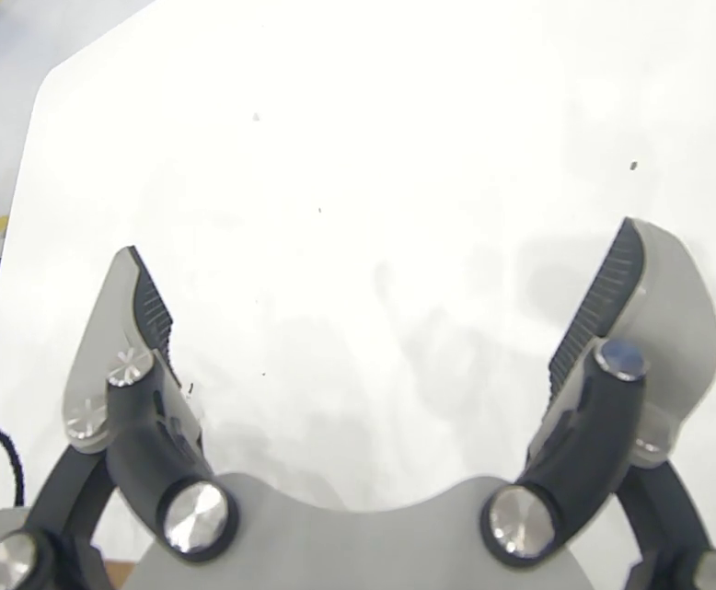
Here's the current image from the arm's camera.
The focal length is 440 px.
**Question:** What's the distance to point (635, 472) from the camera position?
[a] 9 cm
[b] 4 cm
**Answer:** a

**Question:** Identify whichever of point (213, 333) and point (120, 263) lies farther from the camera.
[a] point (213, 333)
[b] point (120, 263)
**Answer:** a

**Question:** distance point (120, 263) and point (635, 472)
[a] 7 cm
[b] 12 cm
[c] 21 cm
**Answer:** b

